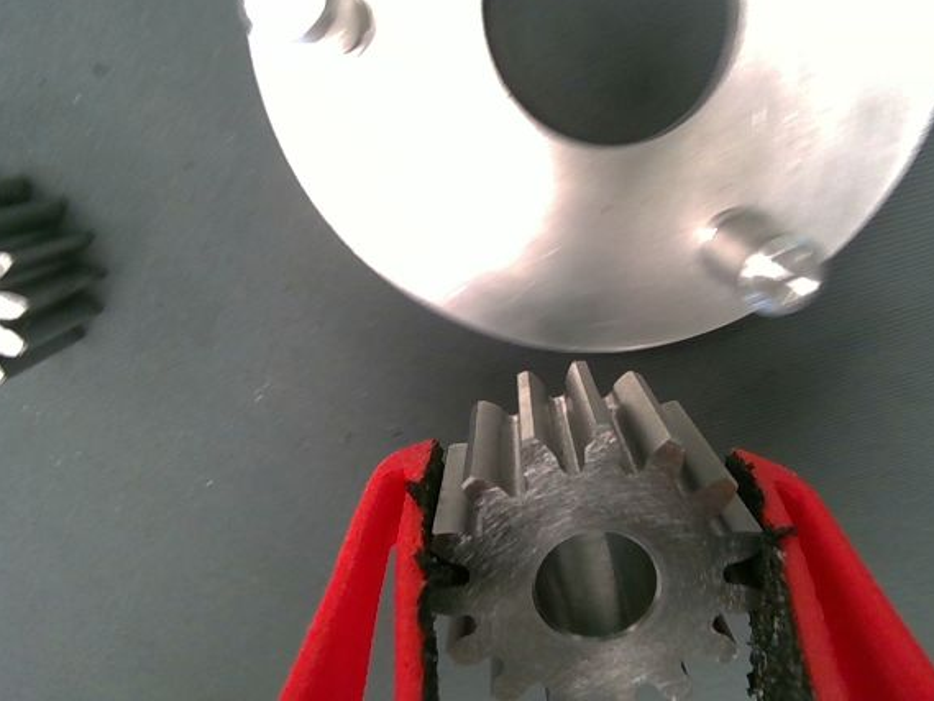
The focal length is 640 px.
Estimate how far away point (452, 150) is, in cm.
12.4
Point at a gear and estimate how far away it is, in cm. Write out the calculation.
Position in the image: (595, 521)
Edge pixels: (434, 528), (760, 536)
Span in pixels = √((760 - 434)² + (536 - 528)²) = 326 px
True span ≈ 4.0 cm
Distance = focal length × true span / span in pixels = 640 × 4.0 / 326 = 7.9 cm
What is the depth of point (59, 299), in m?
0.13
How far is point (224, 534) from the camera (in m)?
0.15
